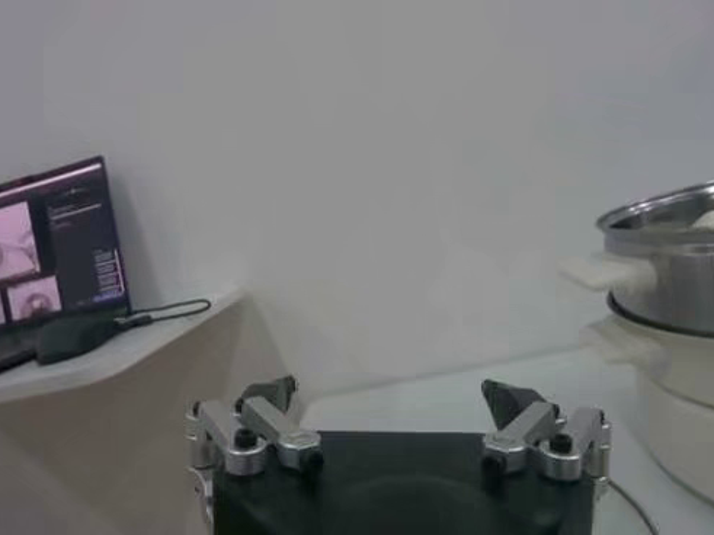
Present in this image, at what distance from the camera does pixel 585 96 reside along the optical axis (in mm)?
646

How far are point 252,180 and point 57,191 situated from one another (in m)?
0.322

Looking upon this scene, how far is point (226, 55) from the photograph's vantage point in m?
0.723

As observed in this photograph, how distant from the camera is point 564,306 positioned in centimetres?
69.7

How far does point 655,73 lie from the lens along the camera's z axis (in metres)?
0.624

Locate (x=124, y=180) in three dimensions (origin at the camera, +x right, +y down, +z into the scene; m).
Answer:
(-0.376, -0.140, 0.784)

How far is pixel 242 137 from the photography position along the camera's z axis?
0.739 metres

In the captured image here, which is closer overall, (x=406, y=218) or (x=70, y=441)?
(x=406, y=218)

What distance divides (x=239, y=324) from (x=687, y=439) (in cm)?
62.3

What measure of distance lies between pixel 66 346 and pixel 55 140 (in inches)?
17.24

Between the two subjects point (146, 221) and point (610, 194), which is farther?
point (146, 221)

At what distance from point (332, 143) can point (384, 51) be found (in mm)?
149

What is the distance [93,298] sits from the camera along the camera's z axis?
2.521 feet

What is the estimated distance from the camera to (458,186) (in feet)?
2.285

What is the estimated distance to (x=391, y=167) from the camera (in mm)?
709

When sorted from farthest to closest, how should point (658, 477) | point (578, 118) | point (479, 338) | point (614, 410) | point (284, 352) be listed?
point (284, 352)
point (479, 338)
point (578, 118)
point (614, 410)
point (658, 477)

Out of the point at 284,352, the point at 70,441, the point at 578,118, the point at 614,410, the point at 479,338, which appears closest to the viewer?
the point at 614,410

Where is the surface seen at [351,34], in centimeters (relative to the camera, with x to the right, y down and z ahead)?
(-0.8, -33.5, 68.7)

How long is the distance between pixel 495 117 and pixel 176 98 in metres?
0.483

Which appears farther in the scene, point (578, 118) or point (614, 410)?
point (578, 118)

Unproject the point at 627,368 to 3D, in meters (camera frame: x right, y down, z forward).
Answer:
(0.345, 0.129, 0.595)

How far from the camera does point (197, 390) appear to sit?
0.821 m

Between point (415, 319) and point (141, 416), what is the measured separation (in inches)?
20.15
